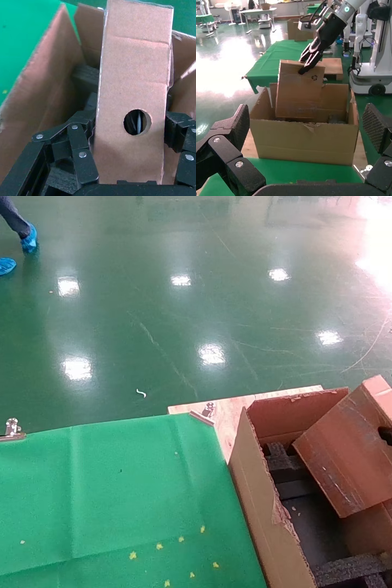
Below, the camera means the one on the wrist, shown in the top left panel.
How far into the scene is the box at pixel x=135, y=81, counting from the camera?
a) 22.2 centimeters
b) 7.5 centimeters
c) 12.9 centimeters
c
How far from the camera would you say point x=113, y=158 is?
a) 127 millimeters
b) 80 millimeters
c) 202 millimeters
a
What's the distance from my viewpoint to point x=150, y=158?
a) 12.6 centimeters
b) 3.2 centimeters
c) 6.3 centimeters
a
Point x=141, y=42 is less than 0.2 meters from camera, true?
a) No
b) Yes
b
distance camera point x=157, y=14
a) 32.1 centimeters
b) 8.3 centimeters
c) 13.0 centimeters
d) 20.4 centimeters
c
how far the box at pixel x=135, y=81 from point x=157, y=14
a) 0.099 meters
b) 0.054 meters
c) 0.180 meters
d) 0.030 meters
b
